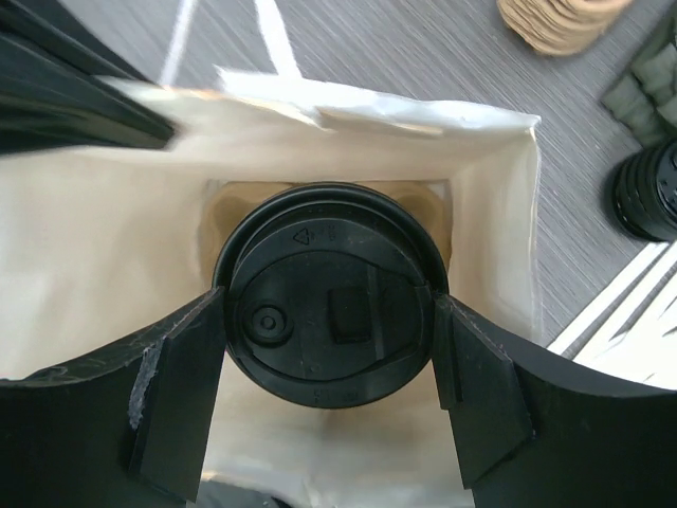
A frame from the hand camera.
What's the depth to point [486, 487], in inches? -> ~3.8 inches.
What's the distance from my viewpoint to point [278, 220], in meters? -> ~0.140 meters.
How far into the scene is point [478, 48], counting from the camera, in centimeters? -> ~43.1 centimeters.
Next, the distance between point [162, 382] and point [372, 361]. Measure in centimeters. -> ~7.5 centimeters.
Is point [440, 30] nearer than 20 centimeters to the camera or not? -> No.
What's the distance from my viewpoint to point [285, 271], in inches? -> ~5.5 inches.
